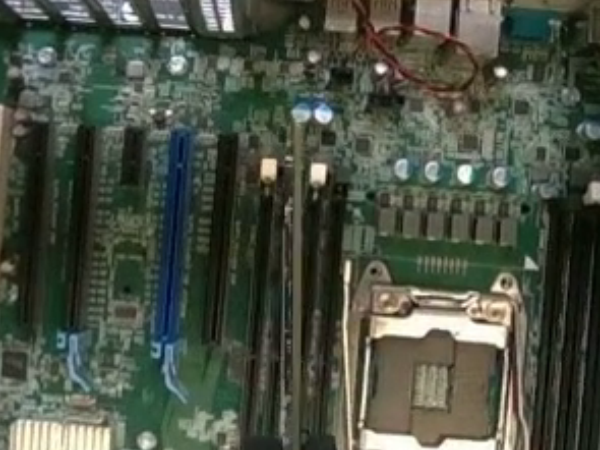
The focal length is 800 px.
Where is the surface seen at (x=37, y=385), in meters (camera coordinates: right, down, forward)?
(-0.115, 0.071, 0.343)

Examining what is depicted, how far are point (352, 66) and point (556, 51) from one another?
88 millimetres

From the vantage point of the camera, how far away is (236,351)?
0.347m

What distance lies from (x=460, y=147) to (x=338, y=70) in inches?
2.50

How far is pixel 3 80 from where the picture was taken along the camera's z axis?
34.4 cm

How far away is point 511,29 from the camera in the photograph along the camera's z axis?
0.349m

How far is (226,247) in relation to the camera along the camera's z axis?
1.116 feet

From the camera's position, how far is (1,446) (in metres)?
0.342

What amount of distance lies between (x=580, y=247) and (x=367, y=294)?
0.093m

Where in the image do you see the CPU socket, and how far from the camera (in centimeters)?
(432, 387), 34.8 centimeters

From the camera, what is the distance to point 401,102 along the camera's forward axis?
338mm

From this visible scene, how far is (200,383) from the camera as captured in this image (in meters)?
0.346

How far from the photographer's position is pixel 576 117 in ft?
1.168

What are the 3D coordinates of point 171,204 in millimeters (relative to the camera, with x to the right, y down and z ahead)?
(-55, -9, 339)

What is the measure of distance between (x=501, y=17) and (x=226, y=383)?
195 mm
